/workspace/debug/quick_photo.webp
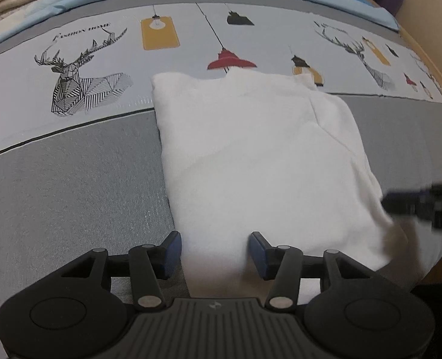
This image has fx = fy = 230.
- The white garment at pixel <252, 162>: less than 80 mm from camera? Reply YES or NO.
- NO
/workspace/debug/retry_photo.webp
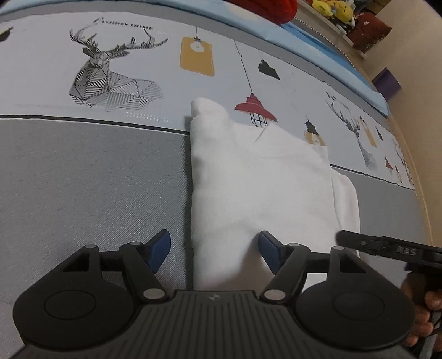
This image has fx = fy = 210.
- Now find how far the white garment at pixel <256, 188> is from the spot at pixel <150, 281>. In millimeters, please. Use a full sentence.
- Measured point to point, the spot at pixel <150, 281> and the white garment at pixel <256, 188> are 149 mm apart.
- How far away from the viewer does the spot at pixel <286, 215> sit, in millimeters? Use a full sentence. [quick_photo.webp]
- The depth at the spot at pixel <286, 215> is 183 mm.
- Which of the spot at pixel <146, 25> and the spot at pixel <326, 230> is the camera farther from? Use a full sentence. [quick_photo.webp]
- Between the spot at pixel <146, 25> and the spot at pixel <326, 230>, the greater distance from the camera belongs to the spot at pixel <146, 25>.
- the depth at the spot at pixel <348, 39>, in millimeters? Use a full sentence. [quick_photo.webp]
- The distance from the camera to the spot at pixel <348, 39> is 449 mm.
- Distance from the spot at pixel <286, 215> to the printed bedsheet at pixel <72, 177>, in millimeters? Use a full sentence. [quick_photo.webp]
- The 3D distance between the printed bedsheet at pixel <72, 177> and the spot at pixel <286, 215> comes to 221 mm.
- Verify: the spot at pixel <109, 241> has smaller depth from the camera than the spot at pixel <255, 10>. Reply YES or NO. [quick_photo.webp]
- YES
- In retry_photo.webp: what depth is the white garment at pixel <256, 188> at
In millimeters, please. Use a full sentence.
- The estimated depth of the white garment at pixel <256, 188> from the camera is 198 mm.
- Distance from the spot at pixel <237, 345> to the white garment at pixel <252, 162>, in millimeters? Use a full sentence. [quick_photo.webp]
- Going straight from the white garment at pixel <252, 162> to the spot at pixel <237, 345> covers 164 mm.
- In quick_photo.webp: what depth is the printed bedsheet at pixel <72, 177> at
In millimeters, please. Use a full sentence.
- The depth at the printed bedsheet at pixel <72, 177> is 207 mm.
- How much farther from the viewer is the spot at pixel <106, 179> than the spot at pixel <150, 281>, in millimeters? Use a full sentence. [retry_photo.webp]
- Relative to the spot at pixel <150, 281>, the spot at pixel <106, 179> is further back by 108 mm.
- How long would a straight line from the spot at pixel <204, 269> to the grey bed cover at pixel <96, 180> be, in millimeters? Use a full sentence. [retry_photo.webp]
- Between the spot at pixel <204, 269> and the grey bed cover at pixel <96, 180>, the distance is 126 mm.
